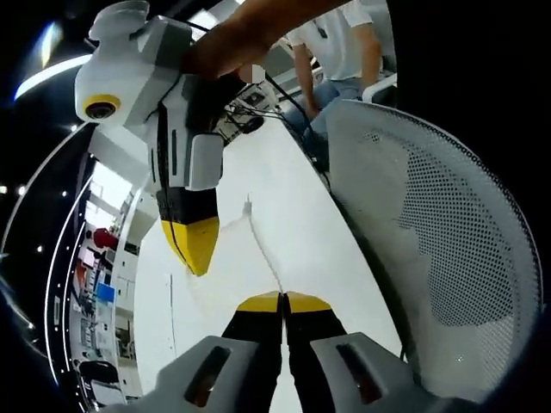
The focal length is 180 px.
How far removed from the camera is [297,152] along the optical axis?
43.1cm

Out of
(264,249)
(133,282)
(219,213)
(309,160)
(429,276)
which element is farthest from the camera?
(133,282)

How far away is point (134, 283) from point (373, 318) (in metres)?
2.533

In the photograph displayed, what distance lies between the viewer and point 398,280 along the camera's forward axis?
0.206 metres

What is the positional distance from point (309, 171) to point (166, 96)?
1.080 ft

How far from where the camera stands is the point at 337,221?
0.291 metres

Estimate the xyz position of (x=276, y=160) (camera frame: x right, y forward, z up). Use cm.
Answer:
(-0.9, 46.6, 12.3)

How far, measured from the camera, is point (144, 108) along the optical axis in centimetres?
8.1

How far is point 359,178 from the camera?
0.247 meters

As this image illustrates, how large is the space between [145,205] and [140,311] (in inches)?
93.10

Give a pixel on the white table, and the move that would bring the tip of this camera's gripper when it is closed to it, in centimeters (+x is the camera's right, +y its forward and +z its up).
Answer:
[289, 163], offset (2.5, 30.4, 15.5)

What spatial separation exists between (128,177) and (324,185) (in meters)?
4.577

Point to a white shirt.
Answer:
[340,43]

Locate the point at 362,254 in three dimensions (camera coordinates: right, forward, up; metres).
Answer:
(0.120, 0.242, -0.068)

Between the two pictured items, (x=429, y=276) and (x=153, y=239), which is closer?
(x=429, y=276)

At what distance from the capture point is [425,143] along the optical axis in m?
0.118

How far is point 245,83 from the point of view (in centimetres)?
12.2

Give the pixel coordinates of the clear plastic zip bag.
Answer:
(244, 258)

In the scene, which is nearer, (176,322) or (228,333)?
(228,333)

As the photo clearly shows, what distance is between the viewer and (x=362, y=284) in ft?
0.725
